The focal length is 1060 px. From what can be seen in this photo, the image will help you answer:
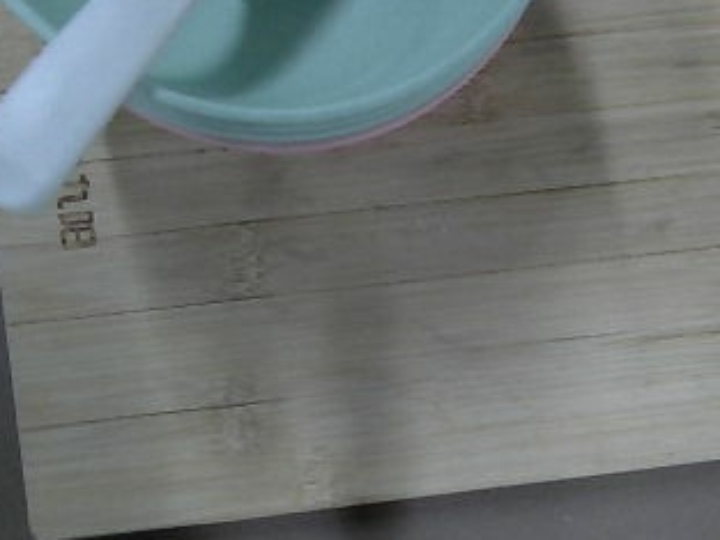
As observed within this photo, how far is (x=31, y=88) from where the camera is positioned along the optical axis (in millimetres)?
206

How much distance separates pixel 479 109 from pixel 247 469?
5.03 inches

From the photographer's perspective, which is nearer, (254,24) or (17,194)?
(17,194)

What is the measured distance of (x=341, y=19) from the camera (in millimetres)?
267

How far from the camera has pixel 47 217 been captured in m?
0.323

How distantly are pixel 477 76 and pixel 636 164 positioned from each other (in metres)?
0.054

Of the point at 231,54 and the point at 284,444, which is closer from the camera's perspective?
the point at 231,54

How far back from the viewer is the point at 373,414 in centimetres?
31.6

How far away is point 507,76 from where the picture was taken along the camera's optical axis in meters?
0.319

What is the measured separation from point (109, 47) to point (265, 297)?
121mm

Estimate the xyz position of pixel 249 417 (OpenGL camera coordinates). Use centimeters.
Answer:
(-3.2, -4.4, -31.8)

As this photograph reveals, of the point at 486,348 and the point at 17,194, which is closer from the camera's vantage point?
the point at 17,194

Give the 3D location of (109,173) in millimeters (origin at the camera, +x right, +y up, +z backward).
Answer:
(-73, 28, -322)

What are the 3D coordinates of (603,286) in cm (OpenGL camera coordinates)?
(7.3, -0.5, -31.5)

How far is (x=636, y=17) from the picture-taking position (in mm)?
318

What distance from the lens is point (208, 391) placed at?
319mm

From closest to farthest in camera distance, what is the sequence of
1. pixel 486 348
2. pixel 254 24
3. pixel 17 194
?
pixel 17 194, pixel 254 24, pixel 486 348

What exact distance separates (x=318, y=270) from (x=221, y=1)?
86 millimetres

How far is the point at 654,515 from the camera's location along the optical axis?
0.315m

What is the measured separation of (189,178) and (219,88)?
7.8 centimetres

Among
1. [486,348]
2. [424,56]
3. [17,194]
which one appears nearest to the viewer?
[17,194]

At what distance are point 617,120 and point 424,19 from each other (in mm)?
86

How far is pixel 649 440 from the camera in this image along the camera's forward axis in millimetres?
312
